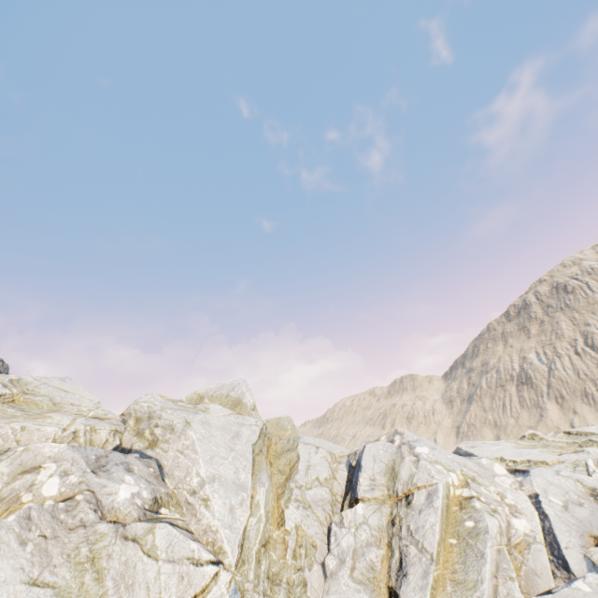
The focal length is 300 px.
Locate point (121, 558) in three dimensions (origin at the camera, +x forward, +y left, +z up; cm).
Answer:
(886, 525, -768)

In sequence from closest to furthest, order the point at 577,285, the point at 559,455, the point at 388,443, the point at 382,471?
1. the point at 382,471
2. the point at 388,443
3. the point at 559,455
4. the point at 577,285

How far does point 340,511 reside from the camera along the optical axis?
1377cm

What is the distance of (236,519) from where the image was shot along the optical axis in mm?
10852

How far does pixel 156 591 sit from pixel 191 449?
188 inches

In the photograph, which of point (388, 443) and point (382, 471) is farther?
point (388, 443)

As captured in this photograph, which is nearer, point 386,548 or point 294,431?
point 386,548

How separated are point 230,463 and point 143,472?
11.2 feet

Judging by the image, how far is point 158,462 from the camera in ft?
41.9

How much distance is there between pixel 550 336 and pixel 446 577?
80735 millimetres

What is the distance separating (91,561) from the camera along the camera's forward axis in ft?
28.3

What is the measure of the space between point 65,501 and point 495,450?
27.0m

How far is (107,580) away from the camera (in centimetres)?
840

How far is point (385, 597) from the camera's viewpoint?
9.62 metres

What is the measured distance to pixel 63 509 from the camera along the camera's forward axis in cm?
932

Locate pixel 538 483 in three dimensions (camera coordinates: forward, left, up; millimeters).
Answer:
(13094, -10495, -8081)

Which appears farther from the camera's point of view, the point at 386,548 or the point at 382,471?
the point at 382,471

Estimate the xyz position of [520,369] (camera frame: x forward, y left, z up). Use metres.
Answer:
(67.50, -50.10, -15.93)

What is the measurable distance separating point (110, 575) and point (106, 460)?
3934mm

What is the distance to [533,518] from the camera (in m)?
11.1

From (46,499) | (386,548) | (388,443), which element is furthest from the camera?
(388,443)

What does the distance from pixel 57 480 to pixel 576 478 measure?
69.6 ft

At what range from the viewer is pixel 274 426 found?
22.5 metres
